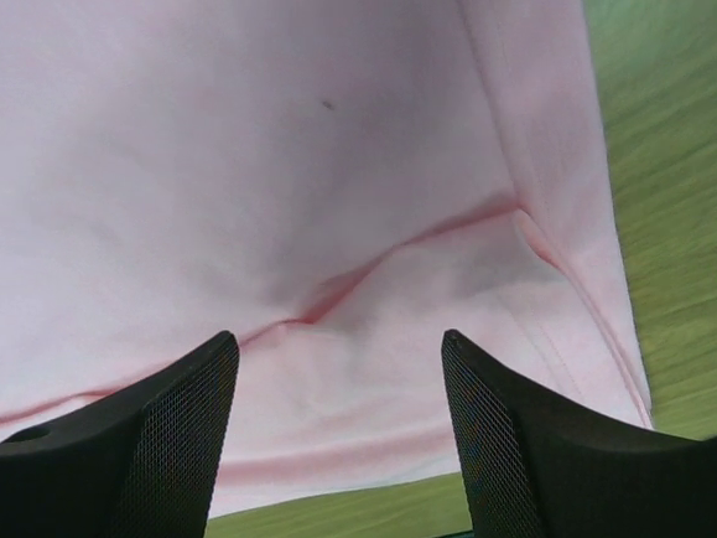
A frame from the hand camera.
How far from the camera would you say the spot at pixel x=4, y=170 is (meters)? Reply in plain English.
Somewhere near 0.142 m.
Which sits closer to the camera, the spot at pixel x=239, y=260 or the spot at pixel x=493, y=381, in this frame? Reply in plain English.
I'd say the spot at pixel x=493, y=381.
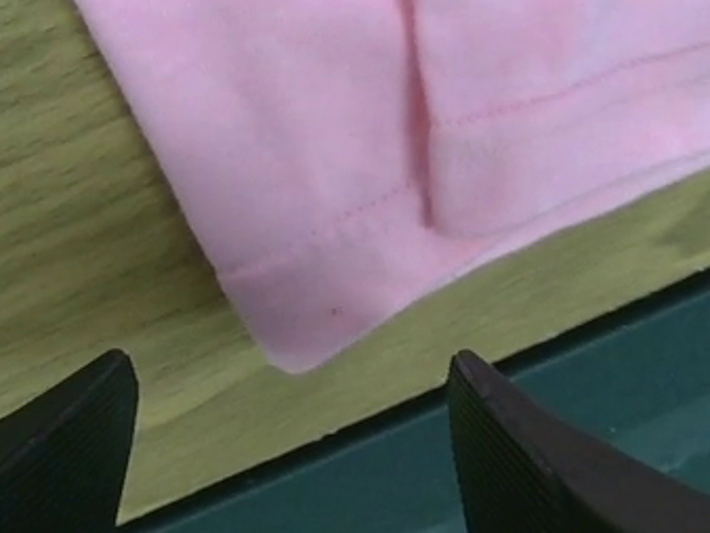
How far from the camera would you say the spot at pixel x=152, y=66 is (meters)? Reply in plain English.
Somewhere near 0.133 m.
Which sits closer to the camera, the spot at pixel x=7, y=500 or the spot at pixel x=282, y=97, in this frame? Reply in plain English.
I'd say the spot at pixel x=7, y=500.
